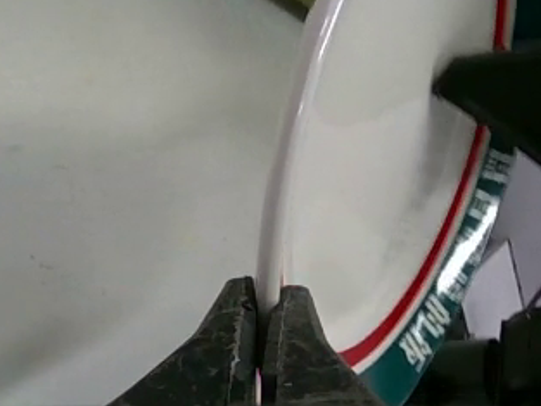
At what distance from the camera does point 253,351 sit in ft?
0.35

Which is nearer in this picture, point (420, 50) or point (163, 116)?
point (420, 50)

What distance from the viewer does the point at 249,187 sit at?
16.95 inches

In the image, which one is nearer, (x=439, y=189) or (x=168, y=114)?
(x=439, y=189)

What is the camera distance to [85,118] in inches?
13.17

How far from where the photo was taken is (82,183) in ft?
1.07

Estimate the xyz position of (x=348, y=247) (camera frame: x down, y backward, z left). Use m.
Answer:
(0.014, -0.215, -0.025)

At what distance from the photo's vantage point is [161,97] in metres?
0.38

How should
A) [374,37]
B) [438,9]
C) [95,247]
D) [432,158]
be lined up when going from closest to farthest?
[374,37] → [438,9] → [432,158] → [95,247]

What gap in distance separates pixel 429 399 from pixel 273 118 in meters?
0.27

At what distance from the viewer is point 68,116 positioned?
326mm

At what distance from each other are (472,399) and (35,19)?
42.1cm

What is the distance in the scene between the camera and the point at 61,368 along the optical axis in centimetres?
29.9

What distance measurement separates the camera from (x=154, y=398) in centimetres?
8.4

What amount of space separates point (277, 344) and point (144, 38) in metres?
0.30

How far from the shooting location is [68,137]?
0.32m

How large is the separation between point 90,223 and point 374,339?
6.04 inches

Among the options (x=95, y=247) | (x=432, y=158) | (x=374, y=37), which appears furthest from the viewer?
(x=95, y=247)

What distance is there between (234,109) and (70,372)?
0.20 metres

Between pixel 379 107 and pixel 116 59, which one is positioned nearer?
pixel 379 107

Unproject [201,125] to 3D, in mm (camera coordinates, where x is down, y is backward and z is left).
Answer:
(-45, -403, 40)

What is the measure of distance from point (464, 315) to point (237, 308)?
0.58 m

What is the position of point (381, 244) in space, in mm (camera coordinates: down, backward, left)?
(15, -237, -39)
